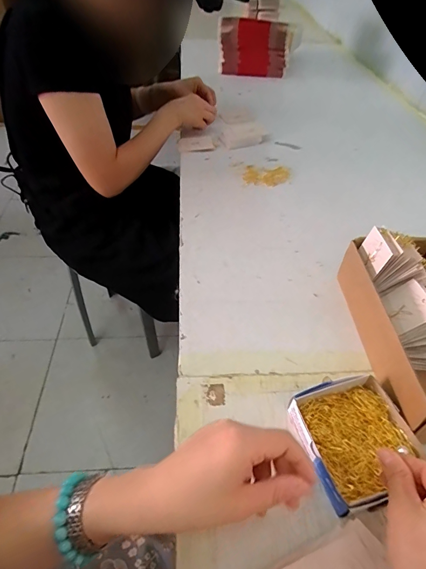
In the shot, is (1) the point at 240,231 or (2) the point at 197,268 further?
(1) the point at 240,231

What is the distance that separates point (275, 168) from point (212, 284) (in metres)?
0.384

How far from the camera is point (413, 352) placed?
1.419 feet

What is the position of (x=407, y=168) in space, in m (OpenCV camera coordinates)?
(0.446, -0.265, 0.809)

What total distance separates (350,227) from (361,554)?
501 millimetres

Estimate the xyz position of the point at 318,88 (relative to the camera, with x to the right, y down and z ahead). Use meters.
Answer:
(0.348, -0.645, 1.165)

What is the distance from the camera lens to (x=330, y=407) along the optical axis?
1.243ft

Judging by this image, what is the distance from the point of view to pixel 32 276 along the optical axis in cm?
159.5

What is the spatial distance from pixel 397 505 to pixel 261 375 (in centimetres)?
19.0

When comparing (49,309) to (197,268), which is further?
(49,309)

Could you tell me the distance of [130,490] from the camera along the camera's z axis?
0.863 feet

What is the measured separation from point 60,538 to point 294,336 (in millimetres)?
323

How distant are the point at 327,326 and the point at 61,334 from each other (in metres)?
1.166

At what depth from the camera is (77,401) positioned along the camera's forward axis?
1.176 meters

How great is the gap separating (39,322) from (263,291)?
1.189 m

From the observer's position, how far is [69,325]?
1404 millimetres

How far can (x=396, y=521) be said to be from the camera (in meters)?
0.243

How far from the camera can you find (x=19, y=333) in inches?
53.84

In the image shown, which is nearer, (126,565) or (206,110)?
(126,565)

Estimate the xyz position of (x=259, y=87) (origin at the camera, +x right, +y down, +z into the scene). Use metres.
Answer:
(0.151, -0.642, 1.152)

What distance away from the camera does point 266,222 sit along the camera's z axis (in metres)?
0.635

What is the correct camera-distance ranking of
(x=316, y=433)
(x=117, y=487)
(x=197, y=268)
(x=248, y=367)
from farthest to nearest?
1. (x=197, y=268)
2. (x=248, y=367)
3. (x=316, y=433)
4. (x=117, y=487)

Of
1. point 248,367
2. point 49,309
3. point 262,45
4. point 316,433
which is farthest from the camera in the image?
point 49,309
